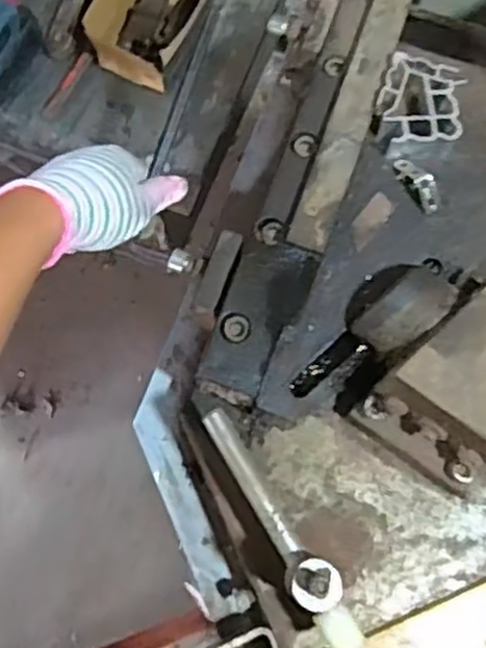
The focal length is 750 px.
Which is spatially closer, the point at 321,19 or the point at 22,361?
the point at 321,19

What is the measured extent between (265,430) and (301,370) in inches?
2.24

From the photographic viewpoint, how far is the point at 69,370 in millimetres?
1480

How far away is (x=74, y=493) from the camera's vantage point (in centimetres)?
141.2

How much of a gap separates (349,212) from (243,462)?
195mm

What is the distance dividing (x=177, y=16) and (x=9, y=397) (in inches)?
36.44

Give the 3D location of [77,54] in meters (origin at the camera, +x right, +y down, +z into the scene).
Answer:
(-0.179, -0.292, 0.774)

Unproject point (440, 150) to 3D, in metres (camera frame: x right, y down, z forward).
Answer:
(0.150, -0.133, 0.568)

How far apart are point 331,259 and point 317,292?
27mm

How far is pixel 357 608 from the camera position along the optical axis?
54.0cm

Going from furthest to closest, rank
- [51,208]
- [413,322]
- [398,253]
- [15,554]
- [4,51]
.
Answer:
1. [15,554]
2. [4,51]
3. [398,253]
4. [413,322]
5. [51,208]

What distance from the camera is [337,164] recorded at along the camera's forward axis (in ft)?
1.83

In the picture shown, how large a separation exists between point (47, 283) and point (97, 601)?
0.59m

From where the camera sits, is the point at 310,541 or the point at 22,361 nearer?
the point at 310,541

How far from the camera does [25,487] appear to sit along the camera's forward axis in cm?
141.1

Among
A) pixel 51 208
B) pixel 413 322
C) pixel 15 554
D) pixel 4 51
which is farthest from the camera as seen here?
pixel 15 554

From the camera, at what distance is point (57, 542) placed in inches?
54.97

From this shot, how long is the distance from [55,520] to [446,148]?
1087 millimetres

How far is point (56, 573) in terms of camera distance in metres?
1.39

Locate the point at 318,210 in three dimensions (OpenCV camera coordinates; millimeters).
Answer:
(55, -83, 545)

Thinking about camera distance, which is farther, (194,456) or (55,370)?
(55,370)

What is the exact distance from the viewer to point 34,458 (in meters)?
1.42

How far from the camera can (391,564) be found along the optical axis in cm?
54.5
